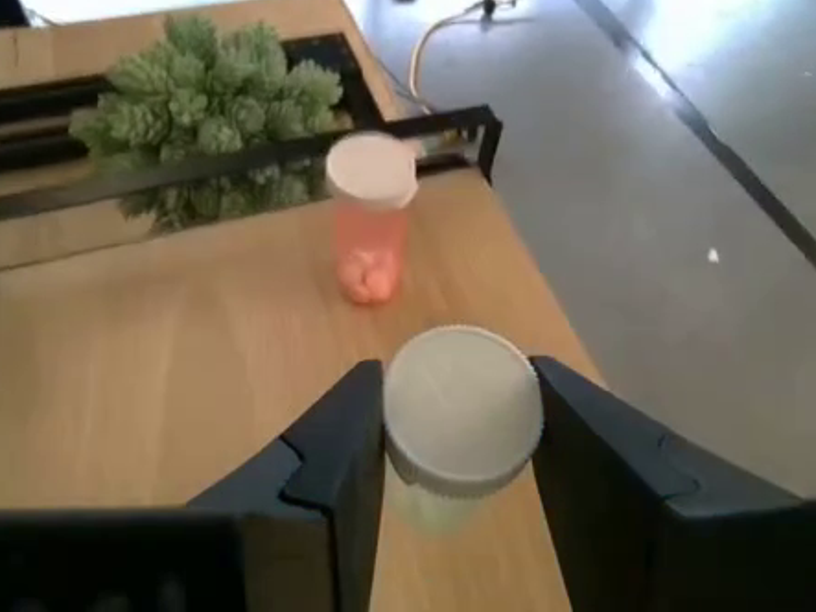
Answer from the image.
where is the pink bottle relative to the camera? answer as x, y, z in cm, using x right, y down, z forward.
-1.0, -3.7, 18.0
